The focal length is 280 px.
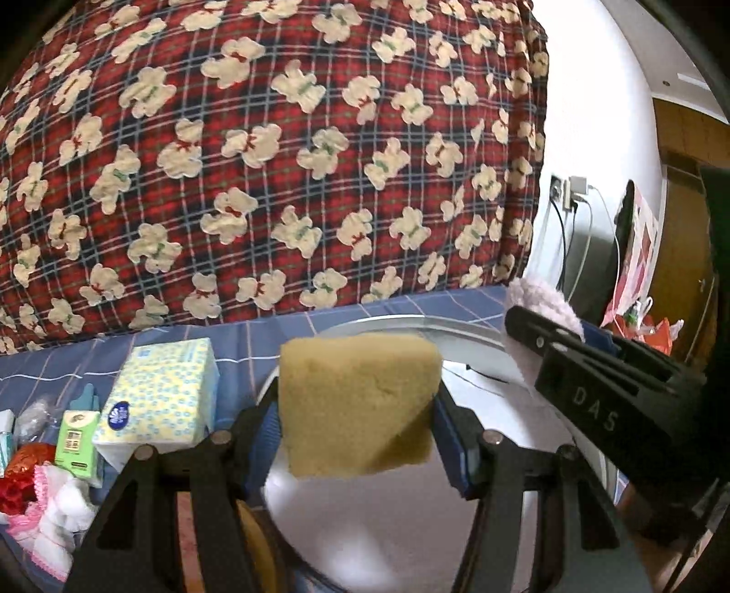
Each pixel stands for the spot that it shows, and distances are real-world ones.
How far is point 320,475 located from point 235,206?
12.82 inches

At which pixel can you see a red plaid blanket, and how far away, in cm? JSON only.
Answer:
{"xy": [274, 151], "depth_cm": 30.0}

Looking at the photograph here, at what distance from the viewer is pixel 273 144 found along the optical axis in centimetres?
29.5

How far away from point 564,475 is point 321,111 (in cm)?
41.1

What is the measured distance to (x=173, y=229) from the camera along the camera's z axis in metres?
0.29

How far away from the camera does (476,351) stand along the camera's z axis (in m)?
0.29

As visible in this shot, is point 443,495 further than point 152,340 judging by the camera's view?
No

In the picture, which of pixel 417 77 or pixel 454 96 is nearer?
pixel 417 77

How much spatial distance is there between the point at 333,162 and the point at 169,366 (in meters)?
0.32

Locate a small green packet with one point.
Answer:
(75, 440)

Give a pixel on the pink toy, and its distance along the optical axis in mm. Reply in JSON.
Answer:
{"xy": [543, 306], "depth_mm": 137}

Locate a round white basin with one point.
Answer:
(411,538)

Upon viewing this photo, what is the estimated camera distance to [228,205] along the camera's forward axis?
1.014 feet

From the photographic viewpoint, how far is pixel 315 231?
38.9 cm

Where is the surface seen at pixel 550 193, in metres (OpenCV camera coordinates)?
(0.517, -0.318, 0.567)

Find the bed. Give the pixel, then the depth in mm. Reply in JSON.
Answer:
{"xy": [256, 333], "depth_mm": 360}

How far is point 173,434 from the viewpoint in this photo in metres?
0.14

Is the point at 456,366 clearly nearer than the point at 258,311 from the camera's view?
Yes

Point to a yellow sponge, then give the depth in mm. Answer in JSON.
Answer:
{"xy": [358, 404], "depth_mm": 98}

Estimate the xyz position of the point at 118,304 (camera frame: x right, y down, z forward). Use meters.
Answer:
(-0.337, -0.011, 0.288)

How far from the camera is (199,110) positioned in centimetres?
22.6

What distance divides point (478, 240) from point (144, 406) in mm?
570

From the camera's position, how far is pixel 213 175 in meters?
0.28
